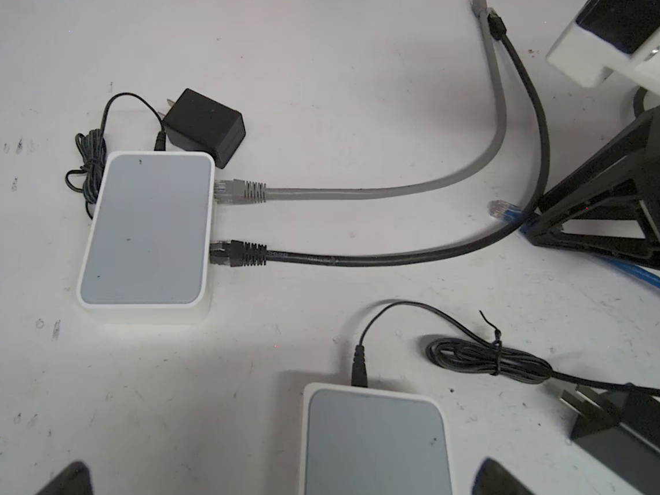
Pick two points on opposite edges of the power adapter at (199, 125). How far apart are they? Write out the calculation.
Real size ≈ 5.4 cm
Edge pixels: (169, 110), (238, 144)
Size in pixels = sqrt((238 - 169)^2 + (144 - 110)^2) = 77 px
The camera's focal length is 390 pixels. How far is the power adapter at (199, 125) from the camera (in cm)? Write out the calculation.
Depth = focal length * real size / size in pixels = 390 * 5.4 / 77 = 27.4 cm
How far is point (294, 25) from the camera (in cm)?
40.7
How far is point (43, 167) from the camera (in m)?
0.285
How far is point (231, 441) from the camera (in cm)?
19.6
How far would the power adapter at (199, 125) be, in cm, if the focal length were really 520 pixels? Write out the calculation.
Depth = focal length * real size / size in pixels = 520 * 5.4 / 77 = 36.5 cm
